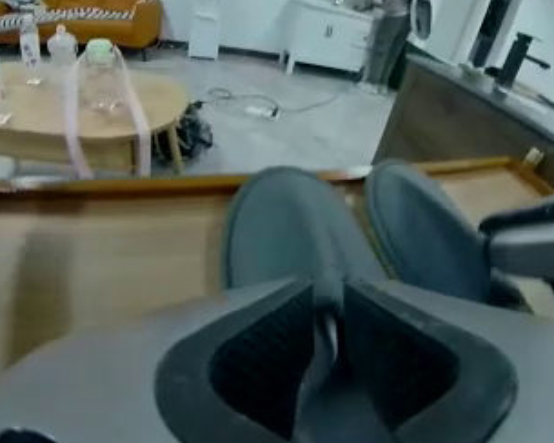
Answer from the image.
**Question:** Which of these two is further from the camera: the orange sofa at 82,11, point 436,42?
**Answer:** point 436,42

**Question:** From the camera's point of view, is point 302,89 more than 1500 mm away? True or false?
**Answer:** true

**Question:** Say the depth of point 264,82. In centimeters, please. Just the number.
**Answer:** 220.6

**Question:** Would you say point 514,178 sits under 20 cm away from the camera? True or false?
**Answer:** false

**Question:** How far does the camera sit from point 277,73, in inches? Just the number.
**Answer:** 96.3

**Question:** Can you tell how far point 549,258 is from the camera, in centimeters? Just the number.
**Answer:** 10.4

